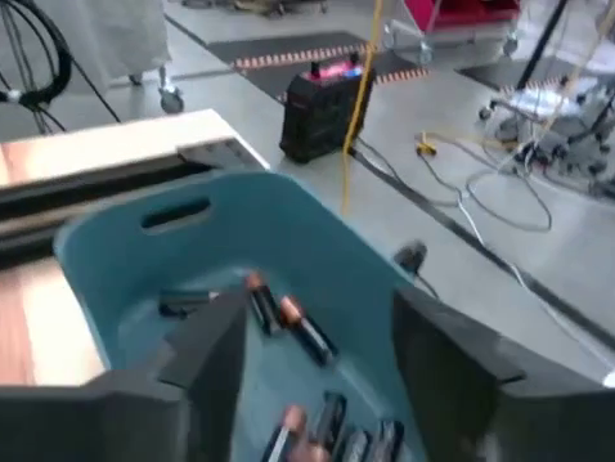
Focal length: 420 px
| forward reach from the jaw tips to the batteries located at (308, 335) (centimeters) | 12.3 |
